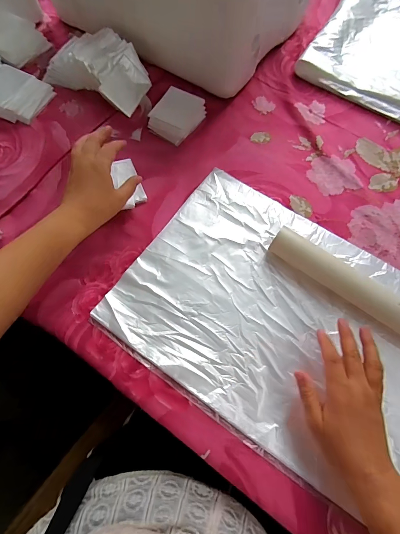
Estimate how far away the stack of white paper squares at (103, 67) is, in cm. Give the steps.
Edges: (60, 48), (151, 87)
Actual size ≈ 17.4 cm
Apparent size = √((151 − 60)² + (87 − 48)²) = 99 px
Focal length ≈ 280 px
Depth = focal length × actual size ÷ apparent size = 280 × 17.4 ÷ 99 = 49.2 cm
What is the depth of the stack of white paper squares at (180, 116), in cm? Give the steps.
Edges: (195, 95), (161, 137)
Actual size ≈ 9.3 cm
Apparent size = √((195 − 161)² + (137 − 95)²) = 54 px
Depth = focal length × actual size ÷ apparent size = 280 × 9.3 ÷ 54 = 48.2 cm
